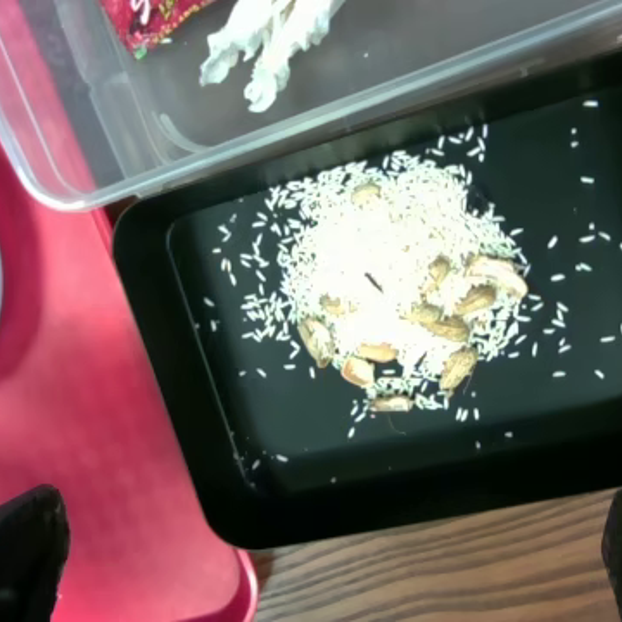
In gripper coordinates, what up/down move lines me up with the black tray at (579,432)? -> Down: 4.2 in.
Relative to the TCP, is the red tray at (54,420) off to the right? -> No.
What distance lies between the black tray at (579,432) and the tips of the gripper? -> ~9.2 in.
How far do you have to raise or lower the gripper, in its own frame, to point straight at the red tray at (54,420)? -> Down: 5.0 in.
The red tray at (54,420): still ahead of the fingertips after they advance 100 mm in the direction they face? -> Yes.
